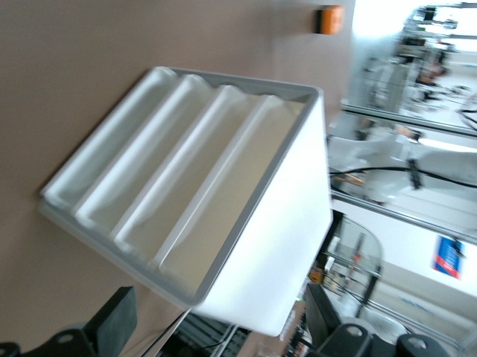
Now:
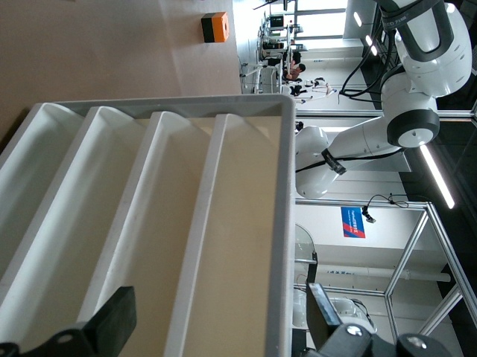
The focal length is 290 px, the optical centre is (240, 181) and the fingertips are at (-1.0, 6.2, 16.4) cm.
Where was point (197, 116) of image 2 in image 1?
[253, 93]
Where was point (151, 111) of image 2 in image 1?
[222, 83]
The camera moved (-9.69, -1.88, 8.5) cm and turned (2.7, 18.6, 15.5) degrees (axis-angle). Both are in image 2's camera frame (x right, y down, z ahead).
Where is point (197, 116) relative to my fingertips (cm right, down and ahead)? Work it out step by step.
Same point in image 1: (253, 93)
Lens distortion: small
With the camera's turn undone = (253, 93) rotated by (-2.7, -18.6, -15.5) degrees = (135, 116)
Parallax in x = 135 - 197 = -62 px
Pixels from centre = 135 - 240 = -105 px
Depth = (focal length * move right - pixels from centre * move ahead) / parallax = (290 * (-9.69) - (-105) * 8.5) / (-62) = (-2810.1 - (-892.5)) / (-62) = -1917.6 / (-62) = 30.9 cm
Right of the camera = (x - centre x) * depth / focal length = (197 - 240) * 30.9 / 290 = -4.6 cm
Down from the camera = (y - centre y) * depth / focal length = (116 - 181) * 30.9 / 290 = -6.9 cm
Offset = (right, down, depth) - fingertips = (-4.6, -6.9, 30.9) - (-1.0, 6.2, 16.4) = (-3.6, -13.1, 14.5) cm
Between the fingers? no
